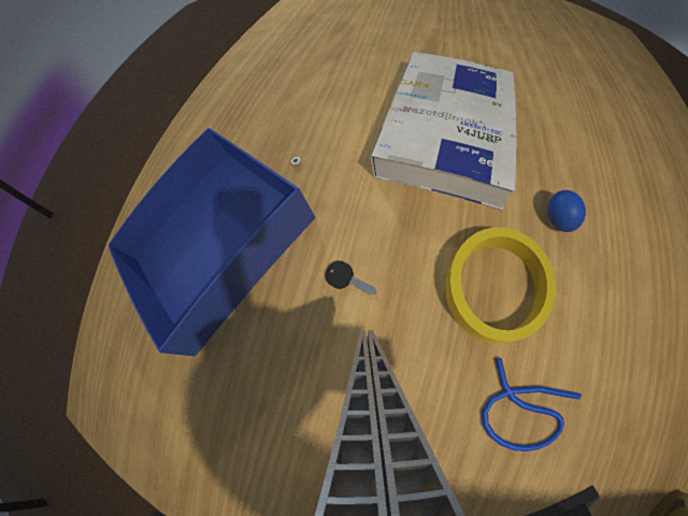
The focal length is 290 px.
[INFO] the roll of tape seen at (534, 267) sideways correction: 15 cm right
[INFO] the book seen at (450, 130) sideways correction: 9 cm right
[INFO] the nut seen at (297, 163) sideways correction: 6 cm left
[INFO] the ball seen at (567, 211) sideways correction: 18 cm right
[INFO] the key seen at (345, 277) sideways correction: 1 cm left
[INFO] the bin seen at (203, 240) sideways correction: 17 cm left
